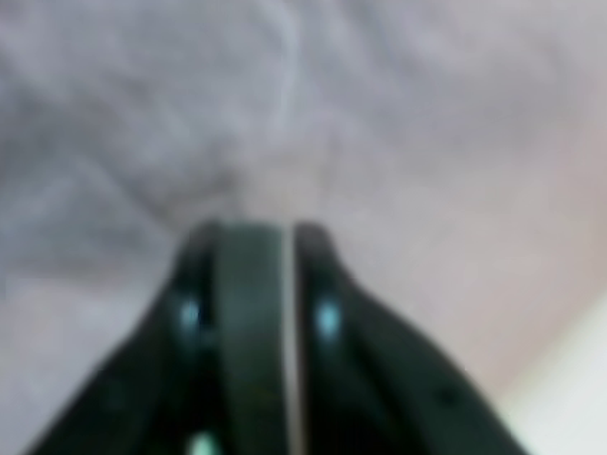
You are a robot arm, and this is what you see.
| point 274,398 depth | 3.6 in. |
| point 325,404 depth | 3.6 in. |
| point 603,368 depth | 8.4 in. |
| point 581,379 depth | 8.4 in. |
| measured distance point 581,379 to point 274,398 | 5.8 in. |
